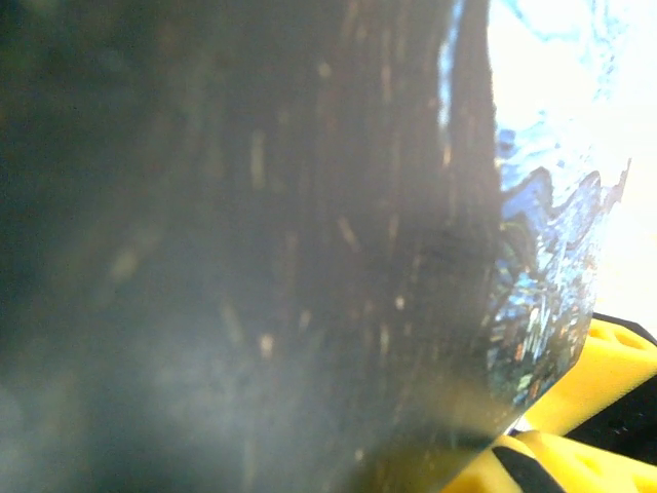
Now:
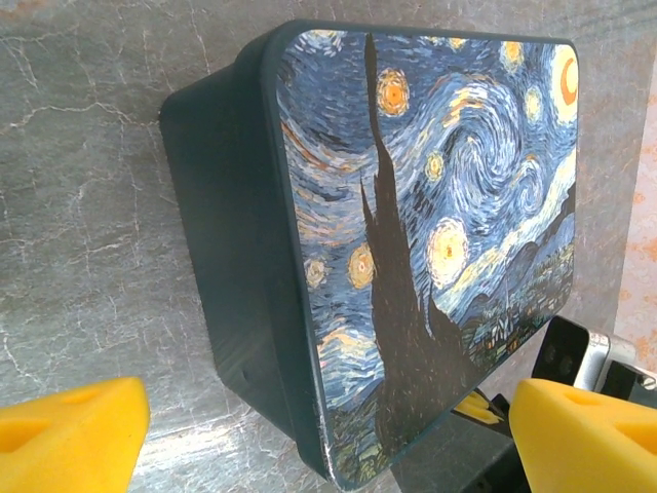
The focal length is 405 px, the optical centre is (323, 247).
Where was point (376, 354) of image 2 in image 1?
moved
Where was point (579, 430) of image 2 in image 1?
on the gripper
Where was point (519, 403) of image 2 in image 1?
on the gripper
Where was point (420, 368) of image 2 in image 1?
moved
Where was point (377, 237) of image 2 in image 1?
moved
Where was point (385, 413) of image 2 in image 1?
moved
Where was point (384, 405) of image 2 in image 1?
moved
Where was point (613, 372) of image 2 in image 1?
out of view
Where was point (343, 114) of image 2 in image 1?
out of view
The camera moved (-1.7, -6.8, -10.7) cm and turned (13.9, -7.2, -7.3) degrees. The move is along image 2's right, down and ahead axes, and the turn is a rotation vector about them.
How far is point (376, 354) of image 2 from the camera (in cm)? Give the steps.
Same point in image 1: it moved, so can't triangulate
Depth ≈ 11.6 cm
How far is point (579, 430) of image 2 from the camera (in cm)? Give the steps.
Same point in image 1: it moves with the camera, so can't triangulate
Depth ≈ 7.0 cm
